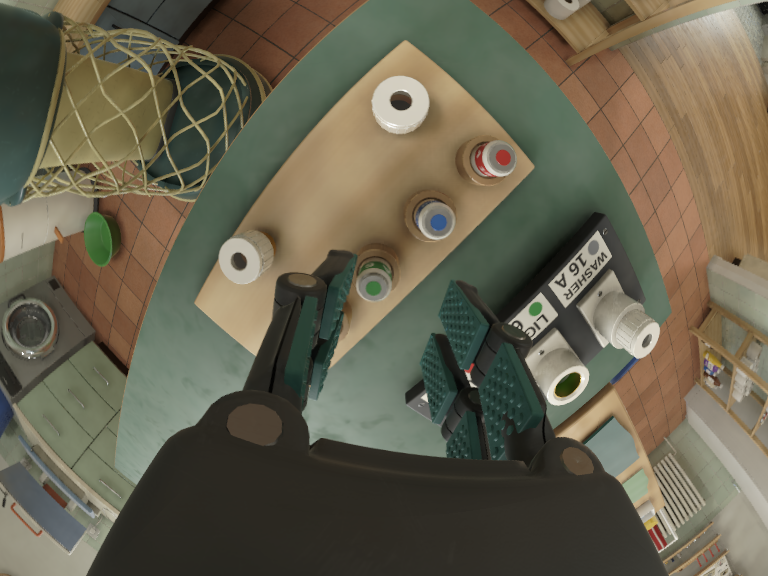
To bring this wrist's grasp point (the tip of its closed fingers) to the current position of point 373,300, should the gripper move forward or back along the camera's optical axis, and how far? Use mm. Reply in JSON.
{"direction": "forward", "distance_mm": 51}

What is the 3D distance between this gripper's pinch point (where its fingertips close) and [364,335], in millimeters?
121

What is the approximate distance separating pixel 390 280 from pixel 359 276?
0.063ft

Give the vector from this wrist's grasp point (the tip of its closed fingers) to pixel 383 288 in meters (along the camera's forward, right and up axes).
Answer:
(0.048, -0.004, 0.018)

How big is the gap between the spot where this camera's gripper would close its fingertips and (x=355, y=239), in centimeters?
10.6

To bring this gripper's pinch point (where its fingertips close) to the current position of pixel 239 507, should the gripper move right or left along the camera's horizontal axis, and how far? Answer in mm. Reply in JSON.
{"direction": "left", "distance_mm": 18}

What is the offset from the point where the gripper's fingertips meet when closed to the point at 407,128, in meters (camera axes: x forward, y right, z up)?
(0.028, 0.011, 0.114)

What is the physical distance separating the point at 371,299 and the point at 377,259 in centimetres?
3.2

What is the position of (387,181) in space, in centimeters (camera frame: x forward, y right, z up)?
(19.9, 0.3, 7.6)

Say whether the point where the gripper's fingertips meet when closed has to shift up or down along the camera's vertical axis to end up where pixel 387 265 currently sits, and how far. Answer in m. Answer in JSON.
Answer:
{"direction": "up", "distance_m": 0.034}

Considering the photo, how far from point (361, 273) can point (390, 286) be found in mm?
19

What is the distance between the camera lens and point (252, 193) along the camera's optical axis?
0.689ft

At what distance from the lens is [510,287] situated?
23.7cm

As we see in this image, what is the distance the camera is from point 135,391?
30.0cm

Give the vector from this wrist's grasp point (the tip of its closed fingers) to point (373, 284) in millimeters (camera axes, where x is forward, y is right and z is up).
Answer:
(46, -10, 21)

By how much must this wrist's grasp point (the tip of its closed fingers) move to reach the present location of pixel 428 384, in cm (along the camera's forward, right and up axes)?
(0.3, 1.8, -2.7)

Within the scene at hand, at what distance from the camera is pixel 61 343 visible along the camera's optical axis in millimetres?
972

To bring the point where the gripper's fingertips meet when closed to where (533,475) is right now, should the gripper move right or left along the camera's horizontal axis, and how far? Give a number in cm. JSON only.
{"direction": "right", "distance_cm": 2.3}

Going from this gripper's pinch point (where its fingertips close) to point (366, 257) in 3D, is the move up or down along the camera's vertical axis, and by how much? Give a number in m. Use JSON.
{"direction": "up", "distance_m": 0.039}

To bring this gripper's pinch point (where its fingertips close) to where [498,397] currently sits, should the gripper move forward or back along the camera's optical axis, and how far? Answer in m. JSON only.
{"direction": "back", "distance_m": 0.054}
